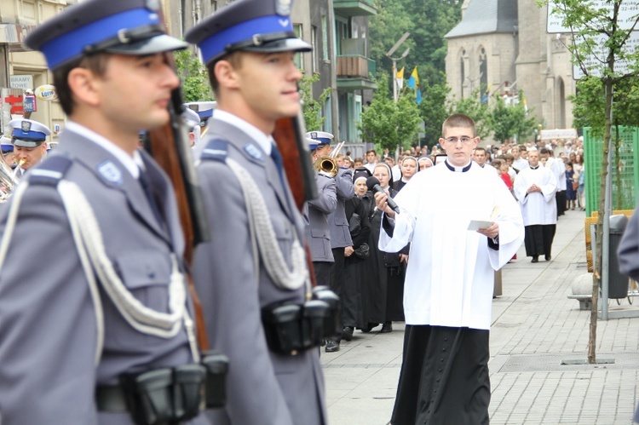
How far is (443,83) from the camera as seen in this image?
72.2 meters

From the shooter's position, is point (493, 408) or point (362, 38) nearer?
point (493, 408)

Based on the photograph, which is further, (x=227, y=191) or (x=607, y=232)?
(x=607, y=232)

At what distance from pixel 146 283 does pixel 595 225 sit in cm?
1147

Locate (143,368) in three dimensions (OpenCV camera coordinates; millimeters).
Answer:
(-411, 364, 3012)

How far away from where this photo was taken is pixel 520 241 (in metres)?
8.11

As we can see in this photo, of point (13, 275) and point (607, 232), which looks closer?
point (13, 275)

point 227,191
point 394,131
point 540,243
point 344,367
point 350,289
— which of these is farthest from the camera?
point 394,131

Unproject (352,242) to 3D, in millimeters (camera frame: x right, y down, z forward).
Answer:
(364, 331, 14305)

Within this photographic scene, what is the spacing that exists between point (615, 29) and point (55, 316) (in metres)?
10.4

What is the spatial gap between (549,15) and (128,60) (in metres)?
10.5

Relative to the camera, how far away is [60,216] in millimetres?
2895

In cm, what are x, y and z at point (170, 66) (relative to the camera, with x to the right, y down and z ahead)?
(-38, -37, 328)

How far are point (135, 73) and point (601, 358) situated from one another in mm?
9596

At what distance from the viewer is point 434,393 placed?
8.07m

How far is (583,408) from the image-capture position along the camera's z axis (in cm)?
953

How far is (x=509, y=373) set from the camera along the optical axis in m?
11.3

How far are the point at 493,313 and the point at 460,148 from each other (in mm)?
8460

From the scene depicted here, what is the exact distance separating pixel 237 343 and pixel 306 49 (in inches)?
38.4

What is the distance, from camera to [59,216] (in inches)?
114

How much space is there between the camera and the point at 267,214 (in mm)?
3758

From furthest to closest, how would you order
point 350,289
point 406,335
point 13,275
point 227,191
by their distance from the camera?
1. point 350,289
2. point 406,335
3. point 227,191
4. point 13,275

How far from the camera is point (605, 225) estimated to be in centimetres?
1387
